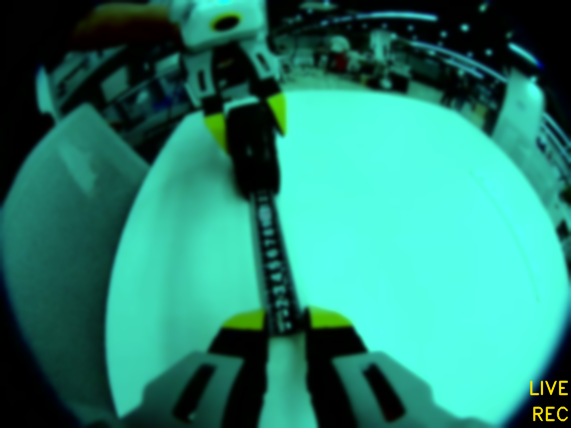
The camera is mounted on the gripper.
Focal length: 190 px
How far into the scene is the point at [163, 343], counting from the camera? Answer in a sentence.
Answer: I'd say 107 mm.
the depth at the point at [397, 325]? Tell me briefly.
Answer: Close to 112 mm.
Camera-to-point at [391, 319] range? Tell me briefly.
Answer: Somewhere near 116 mm.
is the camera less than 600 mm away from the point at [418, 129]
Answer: yes
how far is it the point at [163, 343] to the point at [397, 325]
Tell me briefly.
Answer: About 191 mm apart.
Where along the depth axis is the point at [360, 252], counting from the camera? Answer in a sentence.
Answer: Its depth is about 154 mm.
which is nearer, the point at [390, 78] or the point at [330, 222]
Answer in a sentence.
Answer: That would be the point at [330, 222].
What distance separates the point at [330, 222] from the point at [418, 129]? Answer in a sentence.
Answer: I get 361 mm.
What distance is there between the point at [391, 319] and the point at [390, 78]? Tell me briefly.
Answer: Straight line: 4807 mm.
